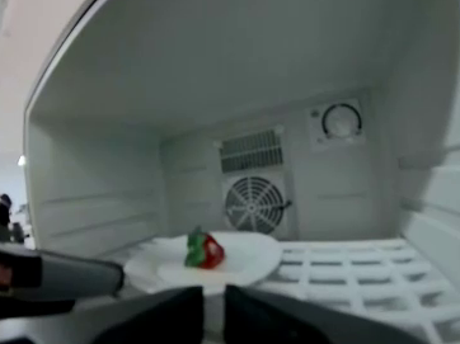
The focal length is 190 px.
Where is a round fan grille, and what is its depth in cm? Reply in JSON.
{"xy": [253, 202], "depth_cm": 24.7}
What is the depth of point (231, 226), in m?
0.269
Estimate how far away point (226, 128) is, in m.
0.262
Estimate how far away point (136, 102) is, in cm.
19.6
